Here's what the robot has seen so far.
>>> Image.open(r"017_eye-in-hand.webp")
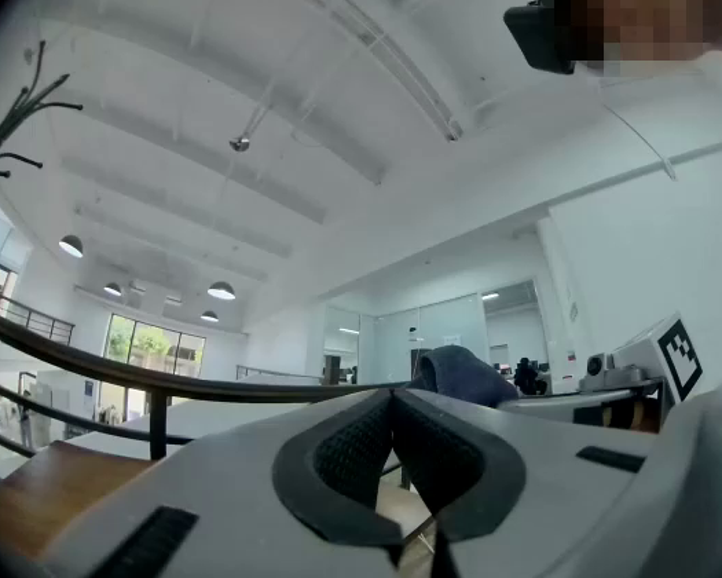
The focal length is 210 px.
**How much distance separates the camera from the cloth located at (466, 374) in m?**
0.13 m

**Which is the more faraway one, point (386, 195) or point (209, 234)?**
point (209, 234)

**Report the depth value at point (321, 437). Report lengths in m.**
0.06 m

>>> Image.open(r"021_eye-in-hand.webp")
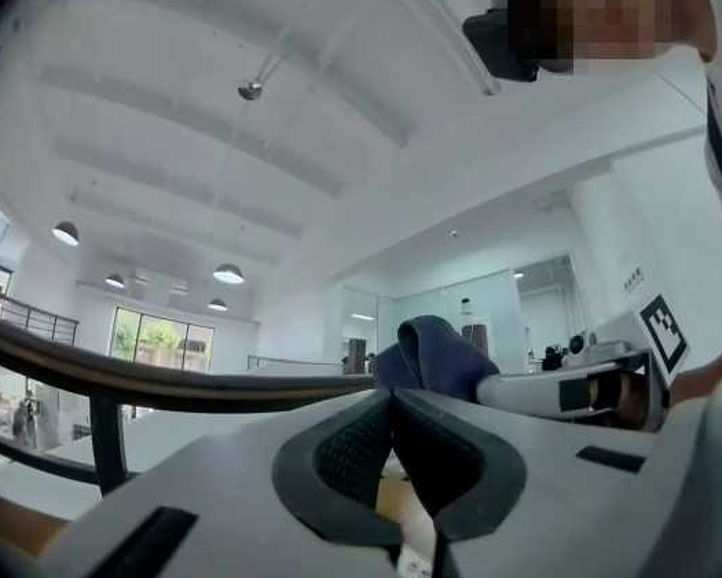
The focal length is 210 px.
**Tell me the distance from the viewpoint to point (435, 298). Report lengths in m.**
4.75 m

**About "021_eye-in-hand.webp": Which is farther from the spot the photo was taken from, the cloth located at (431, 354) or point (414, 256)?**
point (414, 256)

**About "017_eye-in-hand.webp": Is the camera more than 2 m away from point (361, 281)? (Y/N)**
Y

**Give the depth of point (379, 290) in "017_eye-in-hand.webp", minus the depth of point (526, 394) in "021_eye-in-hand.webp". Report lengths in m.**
6.02 m

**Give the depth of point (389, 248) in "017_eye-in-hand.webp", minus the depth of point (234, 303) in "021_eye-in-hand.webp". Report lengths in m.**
-3.99 m

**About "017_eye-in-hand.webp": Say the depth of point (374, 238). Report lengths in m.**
3.10 m

